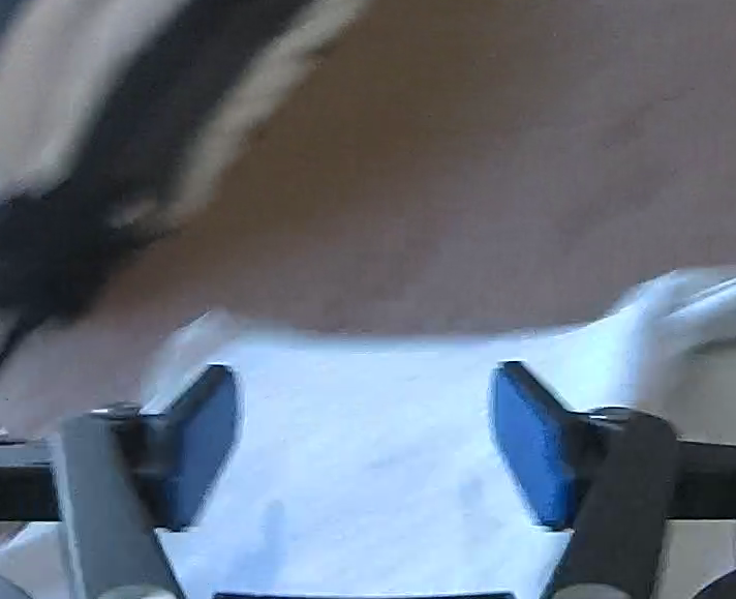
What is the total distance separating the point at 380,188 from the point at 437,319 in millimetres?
109

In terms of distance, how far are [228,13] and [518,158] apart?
0.271 metres

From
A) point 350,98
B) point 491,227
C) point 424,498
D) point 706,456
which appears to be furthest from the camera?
point 350,98

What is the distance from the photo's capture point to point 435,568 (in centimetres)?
20.3

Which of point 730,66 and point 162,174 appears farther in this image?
point 162,174

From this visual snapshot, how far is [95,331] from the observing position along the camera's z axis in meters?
0.410

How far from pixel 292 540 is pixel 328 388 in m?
0.065

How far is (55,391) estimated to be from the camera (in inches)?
15.00

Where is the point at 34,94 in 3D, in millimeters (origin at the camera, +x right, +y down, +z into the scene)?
(-206, -121, 427)

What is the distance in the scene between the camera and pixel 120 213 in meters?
0.475

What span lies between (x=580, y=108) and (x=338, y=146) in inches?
5.86

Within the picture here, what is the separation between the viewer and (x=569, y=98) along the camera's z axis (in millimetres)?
339

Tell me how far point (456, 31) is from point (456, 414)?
0.297 meters

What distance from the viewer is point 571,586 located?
0.204ft

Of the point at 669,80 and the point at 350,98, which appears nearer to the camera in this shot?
the point at 669,80

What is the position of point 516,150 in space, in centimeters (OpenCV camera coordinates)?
(6.7, -6.6, 33.4)

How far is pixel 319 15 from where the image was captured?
0.552 metres

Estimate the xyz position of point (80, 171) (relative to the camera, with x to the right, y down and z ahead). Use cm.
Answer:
(-17.9, -7.6, 44.7)

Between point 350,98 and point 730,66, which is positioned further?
point 350,98

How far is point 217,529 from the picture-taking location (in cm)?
25.4

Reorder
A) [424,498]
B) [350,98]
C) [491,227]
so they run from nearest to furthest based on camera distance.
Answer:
[424,498], [491,227], [350,98]

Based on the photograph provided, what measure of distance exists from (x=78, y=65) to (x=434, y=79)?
220mm

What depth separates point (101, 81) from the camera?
0.437m
